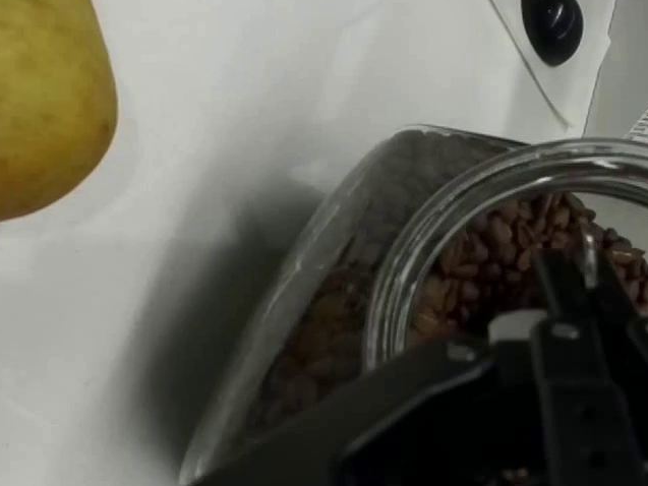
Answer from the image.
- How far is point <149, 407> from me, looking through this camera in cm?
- approximately 26.5 cm
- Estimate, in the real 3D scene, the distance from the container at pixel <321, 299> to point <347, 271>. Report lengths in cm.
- approximately 1.1 cm
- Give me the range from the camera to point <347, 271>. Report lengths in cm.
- approximately 21.5 cm
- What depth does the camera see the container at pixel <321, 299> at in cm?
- approximately 21.5 cm
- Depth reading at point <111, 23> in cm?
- approximately 25.0 cm
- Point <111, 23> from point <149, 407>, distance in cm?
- approximately 12.7 cm
